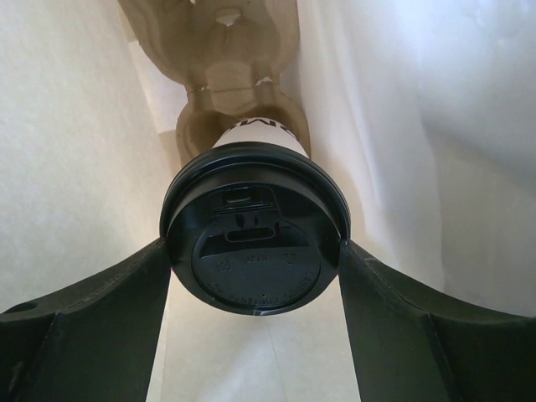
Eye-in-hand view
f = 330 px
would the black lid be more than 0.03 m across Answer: yep
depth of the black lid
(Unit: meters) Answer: 0.131 m
